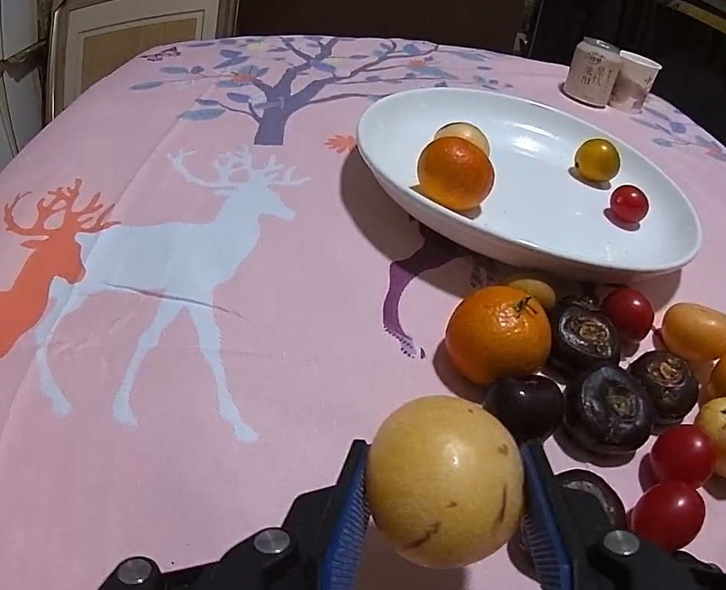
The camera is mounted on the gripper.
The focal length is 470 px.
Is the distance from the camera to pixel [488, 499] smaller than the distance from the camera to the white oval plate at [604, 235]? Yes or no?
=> yes
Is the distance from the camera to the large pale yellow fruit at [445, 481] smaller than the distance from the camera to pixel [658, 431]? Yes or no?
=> yes
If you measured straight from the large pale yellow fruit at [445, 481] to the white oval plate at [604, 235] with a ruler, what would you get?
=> approximately 26.1 centimetres
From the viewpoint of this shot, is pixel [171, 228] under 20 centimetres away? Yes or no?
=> no
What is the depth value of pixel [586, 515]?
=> approximately 7.7 centimetres
